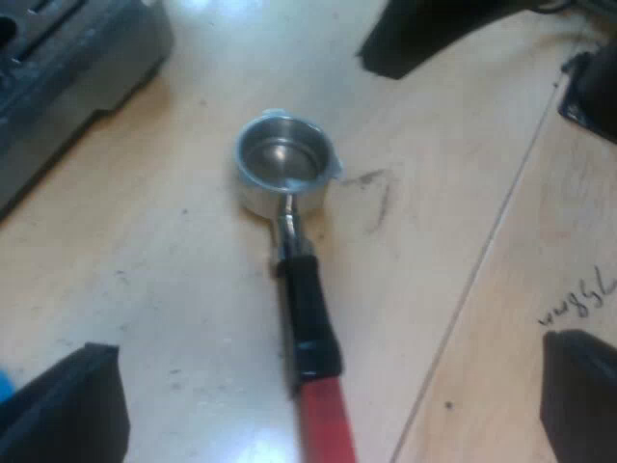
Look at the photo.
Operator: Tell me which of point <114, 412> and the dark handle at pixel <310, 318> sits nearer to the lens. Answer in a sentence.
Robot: Depth-wise, of point <114, 412> and the dark handle at pixel <310, 318>, the nearer is point <114, 412>.
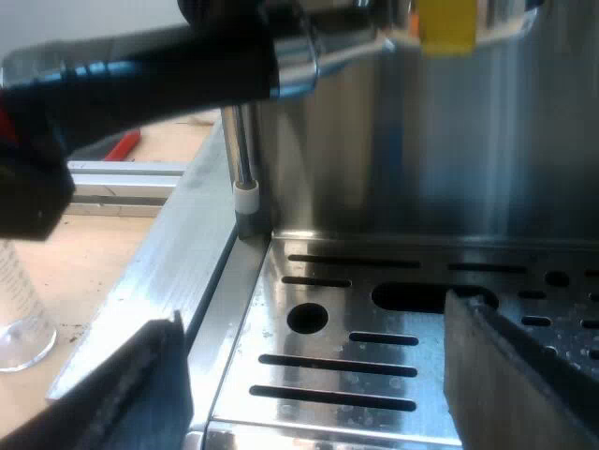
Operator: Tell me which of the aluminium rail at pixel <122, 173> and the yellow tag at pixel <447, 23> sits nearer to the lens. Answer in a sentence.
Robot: Depth-wise, of the aluminium rail at pixel <122, 173> and the yellow tag at pixel <447, 23>, the nearer is the yellow tag.
